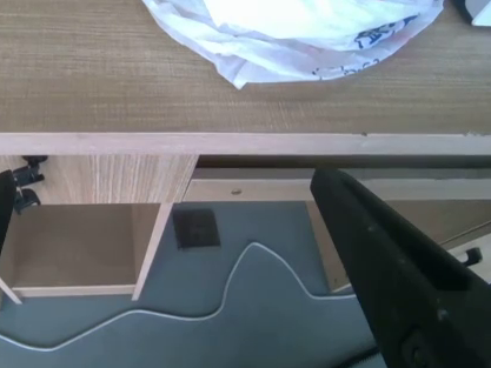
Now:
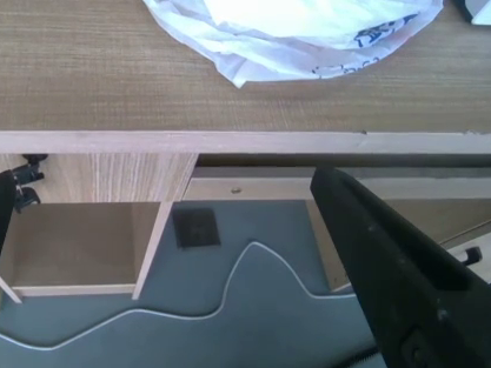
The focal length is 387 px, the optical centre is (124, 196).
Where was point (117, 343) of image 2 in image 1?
[117, 344]
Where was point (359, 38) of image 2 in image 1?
[360, 39]
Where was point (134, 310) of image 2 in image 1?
[134, 311]
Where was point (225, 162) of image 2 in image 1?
[225, 164]
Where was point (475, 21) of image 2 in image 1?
[475, 22]
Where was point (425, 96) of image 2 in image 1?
[426, 98]
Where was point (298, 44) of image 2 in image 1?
[299, 45]
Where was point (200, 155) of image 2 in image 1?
[201, 157]
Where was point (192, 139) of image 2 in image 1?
[192, 140]
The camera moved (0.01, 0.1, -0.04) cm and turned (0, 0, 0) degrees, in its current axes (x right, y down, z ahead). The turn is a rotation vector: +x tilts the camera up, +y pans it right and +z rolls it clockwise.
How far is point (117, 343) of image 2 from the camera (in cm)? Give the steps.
Match in image 1: (117, 344)
Lens distortion: small
Without the rotation = (117, 344) rotated by (0, 0, 0) degrees = (117, 344)
Disparity in y = 344 - 343 = 1 px, too small to triangulate
Depth ≈ 86.6 cm
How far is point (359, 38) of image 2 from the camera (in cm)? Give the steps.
Match in image 1: (360, 39)
Lens distortion: small
Without the rotation = (360, 39) rotated by (0, 0, 0) degrees = (360, 39)
Disparity in x = 360 - 359 = 1 px, too small to triangulate
Depth ≈ 30.4 cm
